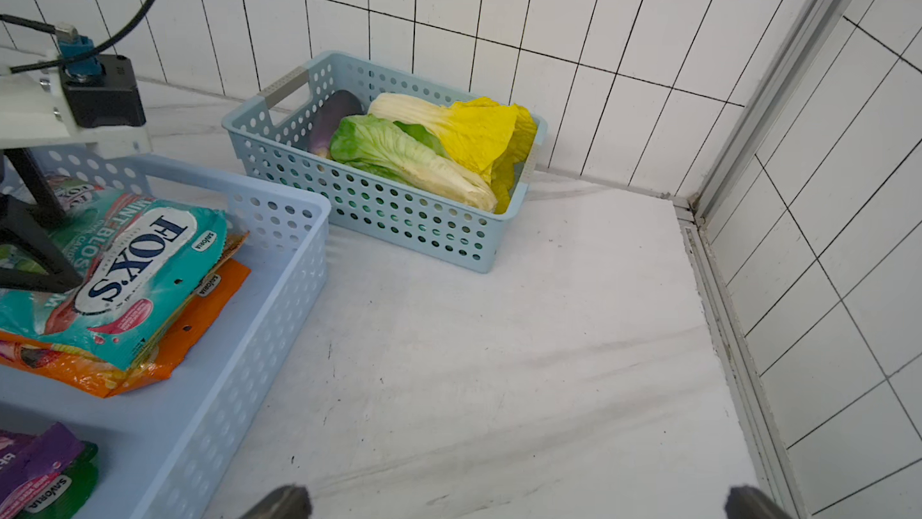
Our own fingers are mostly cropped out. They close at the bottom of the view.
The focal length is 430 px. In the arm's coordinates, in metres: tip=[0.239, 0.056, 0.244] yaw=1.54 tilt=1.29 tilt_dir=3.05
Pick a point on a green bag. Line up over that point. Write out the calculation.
Green bag: at (54, 505)
Spot straight below the gripper: below the picture
Gap right in the picture ~ -0.236 m
Gap up in the picture ~ 0.057 m
Picture right, in the arm's axes = (cos(yaw), sin(yaw)) = (cos(1.54), sin(1.54)) = (0.031, 1.000)
Picture up, in the arm's axes = (-sin(yaw), cos(yaw)) = (-1.000, 0.031)
Move = gap right * picture right + gap up * picture up = -0.236 * (0.031, 1.000) + 0.057 * (-1.000, 0.031) = (-0.064, -0.234) m
Target = tip + move = (0.239, 0.056) + (-0.064, -0.234) = (0.175, -0.178) m
Distance to move = sqrt((-0.064)**2 + (-0.234)**2) = 0.243 m
Lined up to begin with (within 0.02 m)? 0.243 >= 0.02, so no
